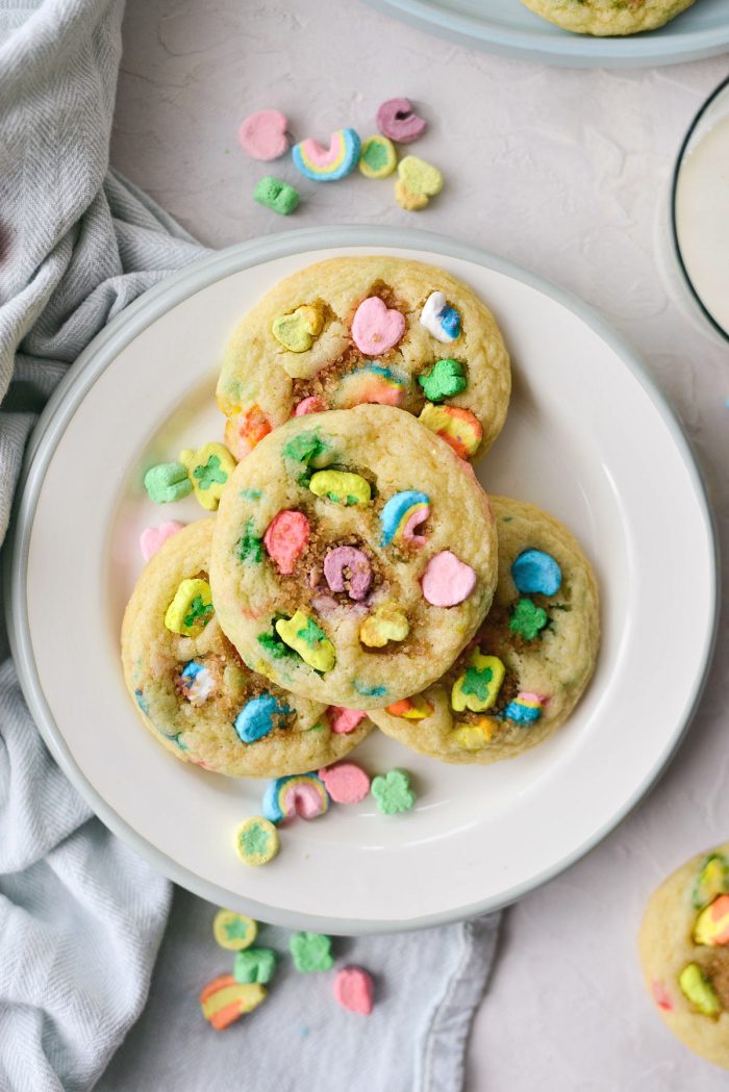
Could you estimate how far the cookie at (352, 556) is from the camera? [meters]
Approx. 0.38 m.

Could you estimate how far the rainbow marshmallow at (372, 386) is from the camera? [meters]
Approx. 0.40 m.

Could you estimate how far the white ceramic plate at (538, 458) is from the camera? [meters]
Approx. 0.42 m.

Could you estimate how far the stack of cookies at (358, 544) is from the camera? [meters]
Approx. 0.39 m.

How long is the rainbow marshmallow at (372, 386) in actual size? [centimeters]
Approx. 2 cm.

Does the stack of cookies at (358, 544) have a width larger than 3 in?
Yep.

